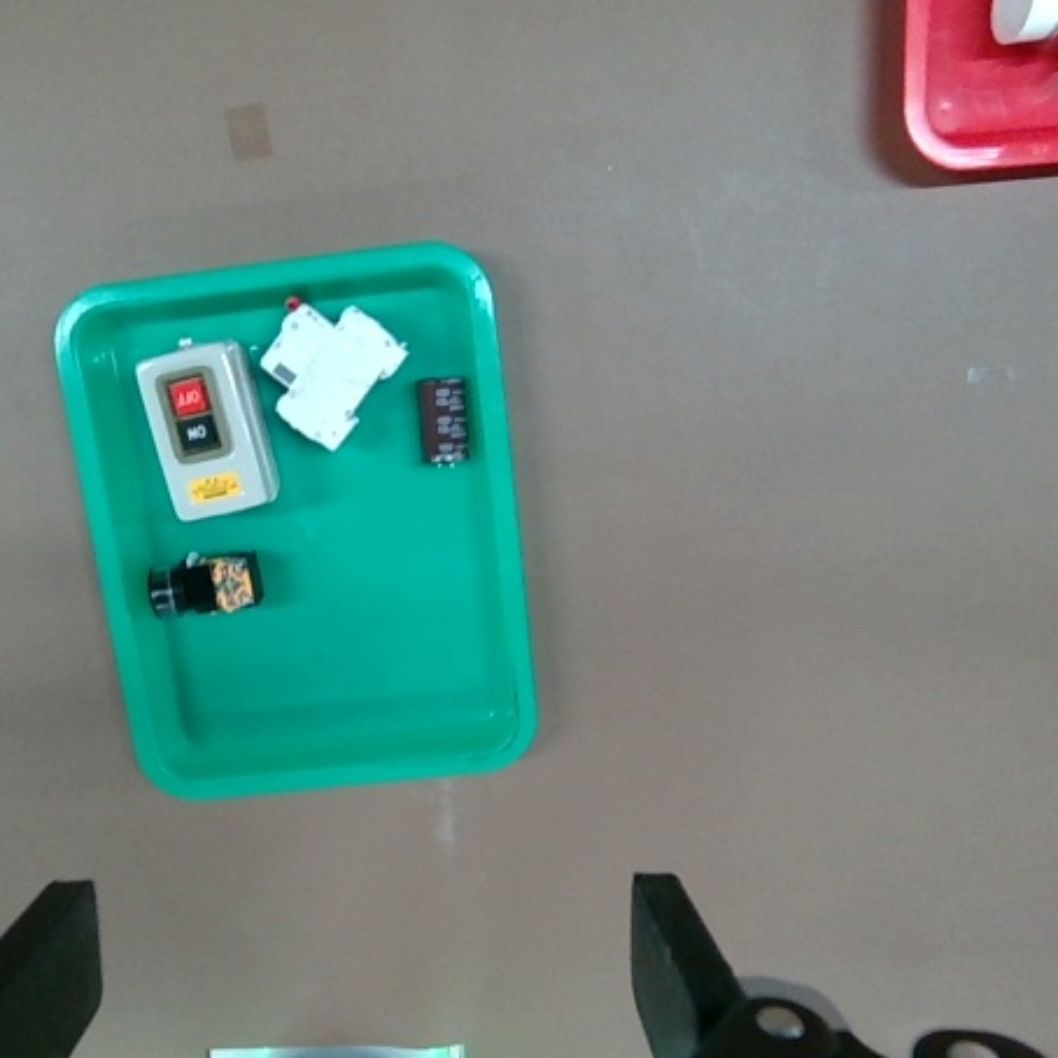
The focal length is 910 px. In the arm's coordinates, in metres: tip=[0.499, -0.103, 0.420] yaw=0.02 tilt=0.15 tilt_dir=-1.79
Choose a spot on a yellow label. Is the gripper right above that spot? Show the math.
Yellow label: pixel (215, 485)
Where the gripper would land: (434, 493)
Error right in the picture ≈ -0.127 m
Error up in the picture ≈ 0.016 m
Picture right, in the arm's axes = (cos(yaw), sin(yaw)) = (cos(0.02), sin(0.02)) = (1.000, 0.020)
Picture up, in the arm's axes = (-sin(yaw), cos(yaw)) = (-0.020, 1.000)
Move = error right × picture right + error up × picture up = -0.127 × (1.000, 0.020) + 0.016 × (-0.020, 1.000) = (-0.127, 0.013) m
Goal = tip + move = (0.499, -0.103) + (-0.127, 0.013) = (0.372, -0.090) m
Length of the move = √((-0.127)² + 0.013²) = 0.128 m
Lined up (within 0.02 m)? 0.128 ≥ 0.02, so no
